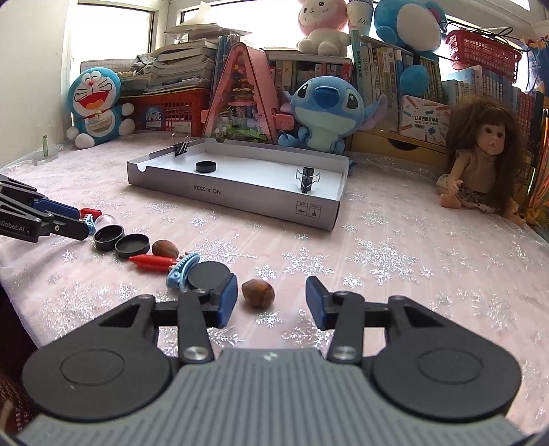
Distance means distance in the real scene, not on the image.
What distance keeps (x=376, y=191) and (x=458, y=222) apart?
0.483 feet

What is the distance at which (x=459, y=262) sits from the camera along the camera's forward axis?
0.227 m

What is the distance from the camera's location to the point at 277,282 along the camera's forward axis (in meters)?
0.198

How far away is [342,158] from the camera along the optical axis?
447 millimetres

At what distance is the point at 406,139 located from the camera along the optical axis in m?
0.496

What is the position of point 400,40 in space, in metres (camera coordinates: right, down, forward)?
(0.319, -0.436, 0.454)

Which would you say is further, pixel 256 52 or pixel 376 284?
pixel 256 52

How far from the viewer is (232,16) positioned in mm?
689

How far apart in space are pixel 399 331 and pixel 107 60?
988mm

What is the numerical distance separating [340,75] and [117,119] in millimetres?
639

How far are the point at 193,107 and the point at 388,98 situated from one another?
505mm

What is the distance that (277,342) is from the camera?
0.148 meters

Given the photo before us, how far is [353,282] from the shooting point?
0.201 meters

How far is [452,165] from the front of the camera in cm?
43.0

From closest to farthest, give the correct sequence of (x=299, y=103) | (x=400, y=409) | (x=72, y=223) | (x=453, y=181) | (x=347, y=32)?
(x=400, y=409), (x=72, y=223), (x=453, y=181), (x=299, y=103), (x=347, y=32)

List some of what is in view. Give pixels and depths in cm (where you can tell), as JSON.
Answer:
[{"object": "red crayon", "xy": [153, 263], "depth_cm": 18.8}, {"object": "shallow white box", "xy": [240, 196], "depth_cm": 28.6}, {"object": "black cap", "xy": [206, 166], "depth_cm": 40.0}, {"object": "doll", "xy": [487, 154]}, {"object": "brown nut", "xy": [258, 292], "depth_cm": 17.0}]

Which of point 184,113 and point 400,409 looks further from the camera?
point 184,113

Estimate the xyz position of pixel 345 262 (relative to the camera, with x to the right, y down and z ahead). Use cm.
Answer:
(6.8, 4.1, 22.6)
